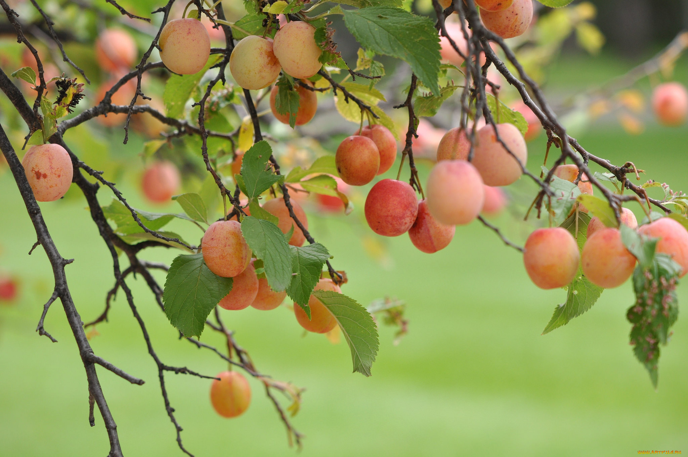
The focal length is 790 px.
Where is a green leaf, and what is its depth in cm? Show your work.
Pixel: (653, 310)
Opposite edges: (653, 384), (660, 254)
Apparent size = √((660 - 653)² + (384 - 254)²) = 130 px
True size ≈ 6.3 cm
Depth = focal length · true size / apparent size = 790 · 6.3 / 130 = 38.3 cm
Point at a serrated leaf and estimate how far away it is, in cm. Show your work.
Pixel: (399, 38)
Opposite edges: (344, 9), (439, 64)
Apparent size = √((439 - 344)² + (64 - 9)²) = 110 px
True size ≈ 5.9 cm
Depth = focal length · true size / apparent size = 790 · 5.9 / 110 = 42.4 cm
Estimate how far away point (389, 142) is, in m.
0.55
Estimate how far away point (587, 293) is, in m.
0.50
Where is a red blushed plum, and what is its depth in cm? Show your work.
Pixel: (455, 192)
Opposite edges: (451, 160), (457, 224)
Apparent size = √((457 - 451)² + (224 - 160)²) = 64 px
True size ≈ 2.9 cm
Depth = focal length · true size / apparent size = 790 · 2.9 / 64 = 35.8 cm
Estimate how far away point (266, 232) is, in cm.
45.0
